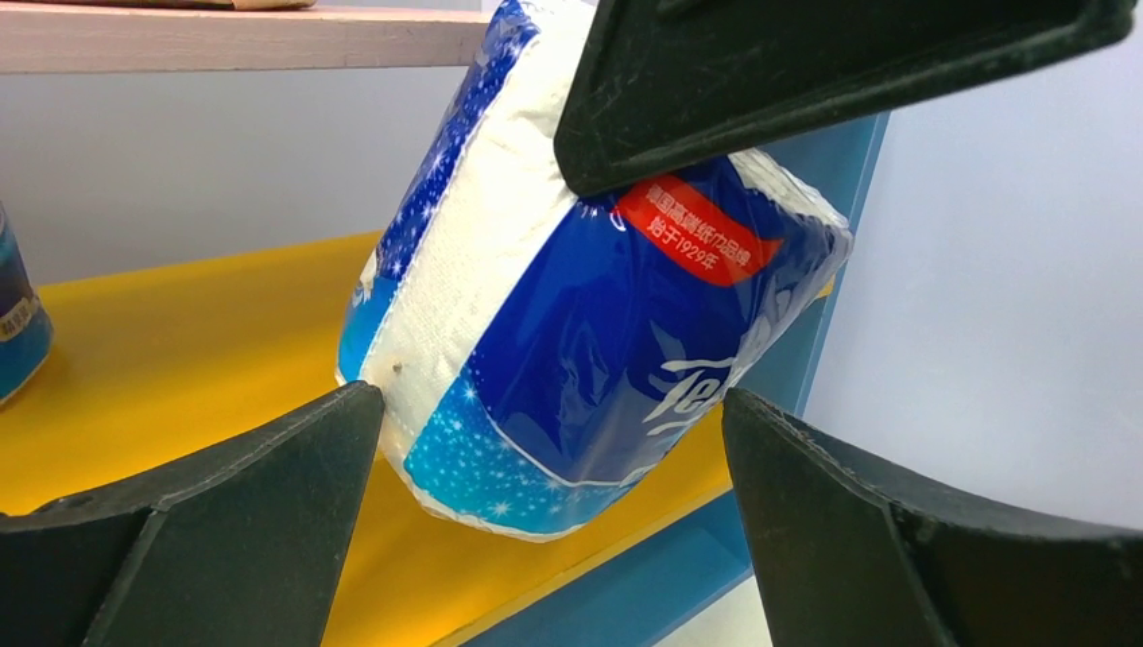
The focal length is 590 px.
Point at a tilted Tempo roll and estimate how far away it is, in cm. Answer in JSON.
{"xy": [578, 310], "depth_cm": 12.0}
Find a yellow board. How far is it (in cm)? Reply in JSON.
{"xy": [177, 349], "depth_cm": 24.4}
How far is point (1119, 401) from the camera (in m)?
0.476
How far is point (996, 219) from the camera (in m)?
0.468
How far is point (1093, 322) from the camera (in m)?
0.463
